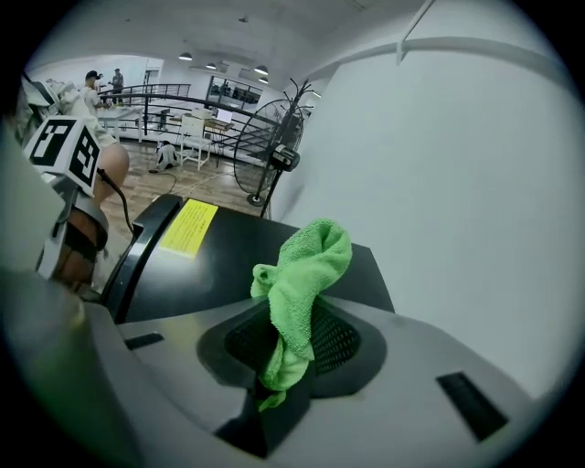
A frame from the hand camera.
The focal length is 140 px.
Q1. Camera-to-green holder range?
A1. I don't see a green holder.

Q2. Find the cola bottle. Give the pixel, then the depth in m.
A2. No cola bottle in view, so I can't say.

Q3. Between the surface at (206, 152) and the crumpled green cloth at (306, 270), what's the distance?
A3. I'd say 3.186 m.

